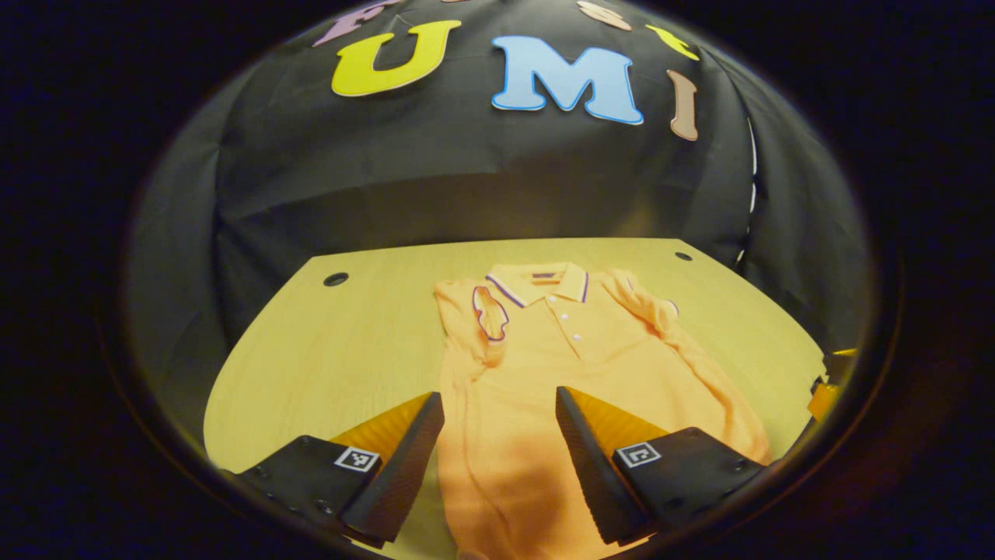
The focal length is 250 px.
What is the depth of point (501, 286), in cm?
41.1
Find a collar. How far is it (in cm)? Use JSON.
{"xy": [513, 277], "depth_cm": 43.3}
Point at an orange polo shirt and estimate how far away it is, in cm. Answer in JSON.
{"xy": [554, 325], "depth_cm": 33.6}
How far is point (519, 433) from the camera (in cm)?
19.6
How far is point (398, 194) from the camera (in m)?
0.507
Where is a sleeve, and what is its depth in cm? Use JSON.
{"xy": [471, 312], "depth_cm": 34.3}
